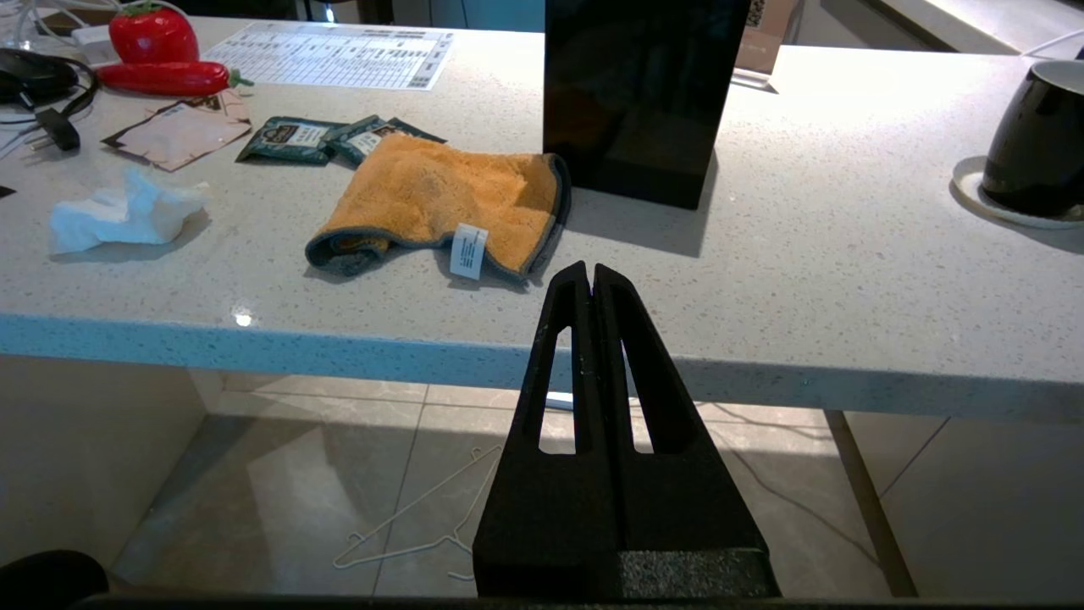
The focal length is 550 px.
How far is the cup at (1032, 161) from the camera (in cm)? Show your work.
Real size ≈ 11.4 cm
Endpoints: (1032, 66), (1032, 214)
Size in the image = 214 - 66 = 148 px
Depth = focal length * real size / size in the image = 550 * 11.4 / 148 = 42.4 cm
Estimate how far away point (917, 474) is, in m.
1.015
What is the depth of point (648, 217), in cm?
44.9
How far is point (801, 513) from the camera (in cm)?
114.3
